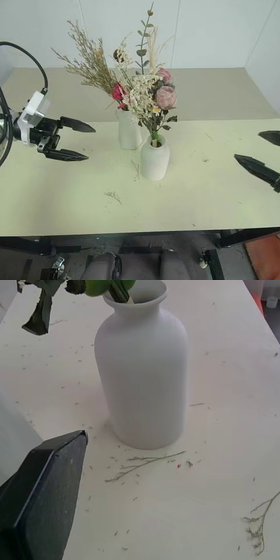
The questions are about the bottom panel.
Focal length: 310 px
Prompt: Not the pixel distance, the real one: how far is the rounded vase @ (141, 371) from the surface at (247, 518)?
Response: 14.0 cm

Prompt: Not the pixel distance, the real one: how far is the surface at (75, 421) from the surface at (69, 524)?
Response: 24.7 cm

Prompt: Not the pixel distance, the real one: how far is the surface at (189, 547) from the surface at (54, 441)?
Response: 17.5 cm

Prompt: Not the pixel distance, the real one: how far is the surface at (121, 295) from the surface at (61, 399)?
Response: 16.9 cm

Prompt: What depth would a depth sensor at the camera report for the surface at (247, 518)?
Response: 23.5 cm

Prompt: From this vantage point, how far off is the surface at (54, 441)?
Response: 9.1 cm

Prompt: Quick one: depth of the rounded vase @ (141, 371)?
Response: 22.8 cm

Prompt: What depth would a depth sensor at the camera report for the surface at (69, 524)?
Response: 8.7 cm

